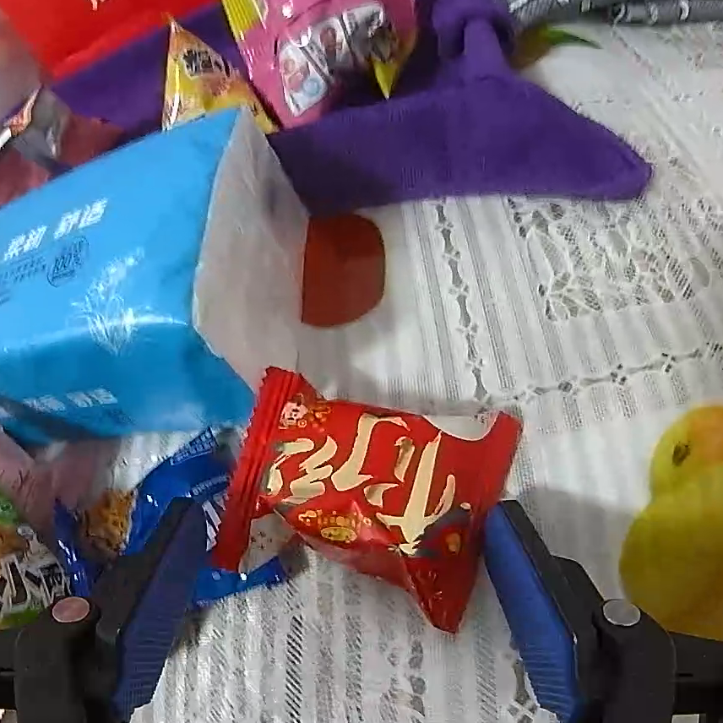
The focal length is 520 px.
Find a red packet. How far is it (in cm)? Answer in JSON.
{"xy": [392, 494], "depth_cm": 11.0}
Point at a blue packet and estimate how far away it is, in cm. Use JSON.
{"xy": [195, 471], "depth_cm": 13.8}
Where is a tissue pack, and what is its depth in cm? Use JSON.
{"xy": [133, 296], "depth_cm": 11.7}
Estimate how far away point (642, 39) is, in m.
0.20
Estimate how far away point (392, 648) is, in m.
0.11
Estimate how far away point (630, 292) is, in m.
0.14
